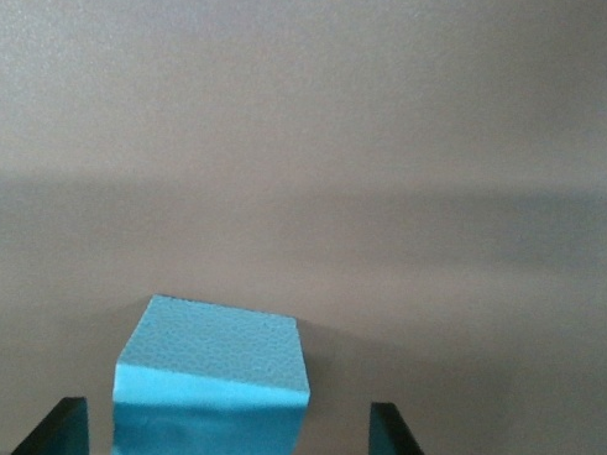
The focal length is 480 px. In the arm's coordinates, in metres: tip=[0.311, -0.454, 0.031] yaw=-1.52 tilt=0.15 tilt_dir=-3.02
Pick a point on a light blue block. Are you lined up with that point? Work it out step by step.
Light blue block: at (207, 438)
Spot straight below the gripper: (229, 426)
Gap right in the image ≈ -0.006 m
Gap up in the image ≈ 0.007 m, ignoring height (the point only appears below the landing spot because of the viewpoint)
Image right, in the arm's axes = (cos(yaw), sin(yaw)) = (cos(-1.52), sin(-1.52)) = (0.051, -0.999)
Image up, in the arm's axes = (-sin(yaw), cos(yaw)) = (0.999, 0.051)
Move = gap right · image right + gap up · image up = -0.006 · (0.051, -0.999) + 0.007 · (0.999, 0.051) = (0.007, 0.006) m
Target = tip + move = (0.311, -0.454) + (0.007, 0.006) = (0.318, -0.448) m
Length of the move = √(0.007² + 0.006²) = 0.009 m
Lined up (within 0.02 m)? 0.009 < 0.02, so yes
